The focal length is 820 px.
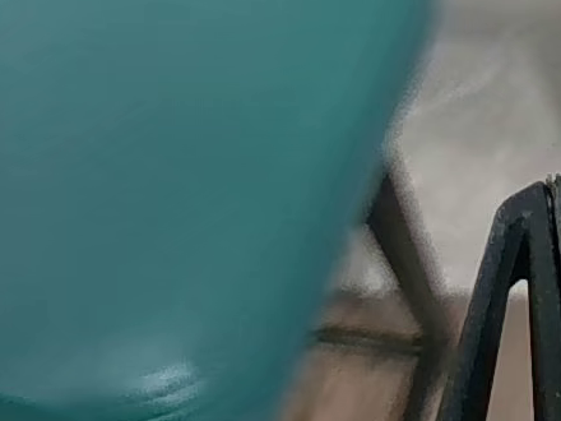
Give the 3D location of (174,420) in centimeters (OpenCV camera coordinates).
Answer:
(-3.0, 6.2, 25.6)

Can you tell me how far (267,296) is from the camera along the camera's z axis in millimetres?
284

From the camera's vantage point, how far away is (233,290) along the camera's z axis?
0.278m

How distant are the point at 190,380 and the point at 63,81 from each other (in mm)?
142

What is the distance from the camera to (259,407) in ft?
0.941

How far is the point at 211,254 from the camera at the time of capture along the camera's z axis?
0.282m

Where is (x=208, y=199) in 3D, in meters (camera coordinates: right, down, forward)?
(-0.022, -0.003, 0.296)

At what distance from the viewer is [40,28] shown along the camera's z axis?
14.30 inches

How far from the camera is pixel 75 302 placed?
0.277 meters

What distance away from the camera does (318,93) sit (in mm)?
330

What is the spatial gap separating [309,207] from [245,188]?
0.024 metres

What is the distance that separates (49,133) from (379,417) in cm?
61.7

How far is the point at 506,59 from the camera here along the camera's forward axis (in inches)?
44.78

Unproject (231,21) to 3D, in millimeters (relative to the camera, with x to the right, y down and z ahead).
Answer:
(-17, -77, 352)

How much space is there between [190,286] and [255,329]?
25mm

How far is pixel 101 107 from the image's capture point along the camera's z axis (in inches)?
13.03

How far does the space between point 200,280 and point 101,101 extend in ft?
0.307

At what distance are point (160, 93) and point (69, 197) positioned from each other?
53mm
